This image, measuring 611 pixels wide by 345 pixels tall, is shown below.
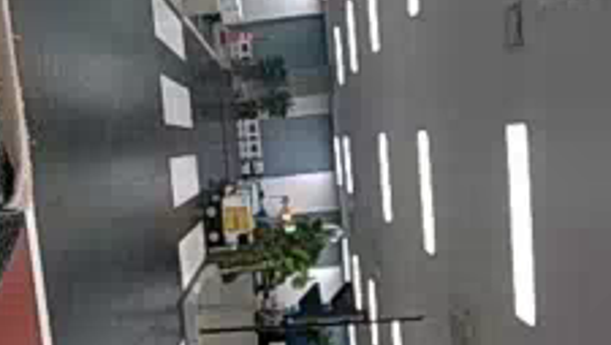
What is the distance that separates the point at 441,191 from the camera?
575.2 centimetres

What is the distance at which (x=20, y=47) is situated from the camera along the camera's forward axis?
2800mm

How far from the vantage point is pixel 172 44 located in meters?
7.313

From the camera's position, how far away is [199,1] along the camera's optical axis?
8.153 m

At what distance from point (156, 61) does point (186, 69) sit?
192.0cm

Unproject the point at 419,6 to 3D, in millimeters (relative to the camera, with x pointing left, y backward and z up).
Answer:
(-1076, -6083, 1614)

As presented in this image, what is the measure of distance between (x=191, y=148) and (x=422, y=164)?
3291mm

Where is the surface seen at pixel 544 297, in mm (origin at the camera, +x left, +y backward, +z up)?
(-1364, -3620, -733)

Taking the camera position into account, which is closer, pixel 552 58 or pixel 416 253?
pixel 552 58

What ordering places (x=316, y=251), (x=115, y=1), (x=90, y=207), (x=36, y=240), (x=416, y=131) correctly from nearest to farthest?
(x=36, y=240) → (x=90, y=207) → (x=115, y=1) → (x=416, y=131) → (x=316, y=251)

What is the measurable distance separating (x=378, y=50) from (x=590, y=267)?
5807 mm

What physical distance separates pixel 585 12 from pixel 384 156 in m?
5.494

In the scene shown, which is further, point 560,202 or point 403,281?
point 403,281

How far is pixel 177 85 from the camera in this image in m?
7.330

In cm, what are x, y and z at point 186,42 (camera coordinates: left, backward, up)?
(174.4, -843.3, 187.5)

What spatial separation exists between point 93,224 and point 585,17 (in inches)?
114.91

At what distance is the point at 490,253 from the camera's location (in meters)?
4.498

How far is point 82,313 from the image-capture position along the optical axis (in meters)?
3.283

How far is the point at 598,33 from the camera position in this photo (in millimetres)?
2872

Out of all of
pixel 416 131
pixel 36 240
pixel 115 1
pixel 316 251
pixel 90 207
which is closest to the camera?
pixel 36 240

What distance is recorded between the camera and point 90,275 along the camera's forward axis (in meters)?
3.499

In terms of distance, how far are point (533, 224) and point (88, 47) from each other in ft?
10.072
